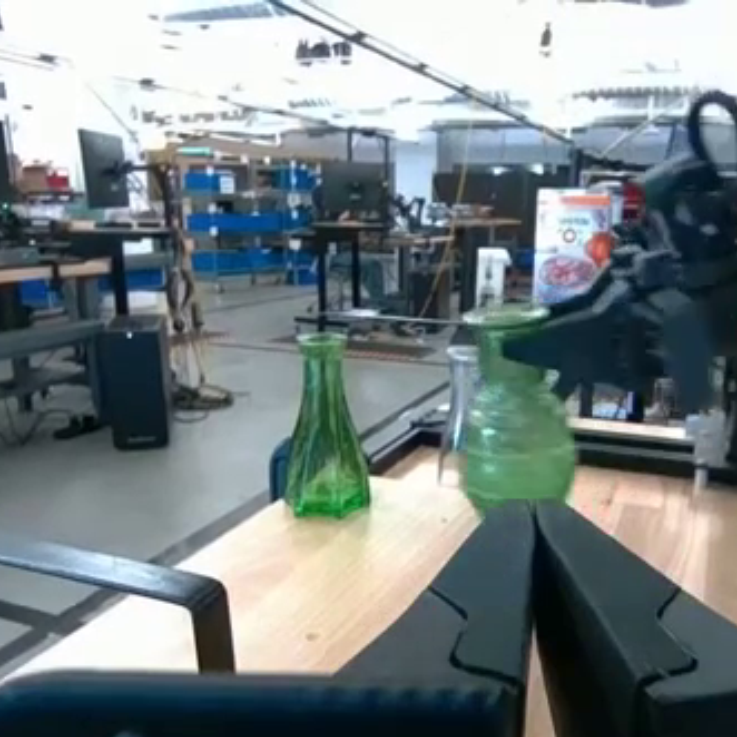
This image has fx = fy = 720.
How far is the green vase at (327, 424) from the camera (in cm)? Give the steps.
Physical span: about 13.1 cm
Opposite edges: (327, 335), (327, 515)
Span in the image = 515 - 335 = 180 px
Distance = focal length * physical span / span in the image = 720 * 13.1 / 180 = 52.4 cm
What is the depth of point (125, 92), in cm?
491.3
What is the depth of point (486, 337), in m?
0.417
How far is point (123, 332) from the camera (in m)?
3.451
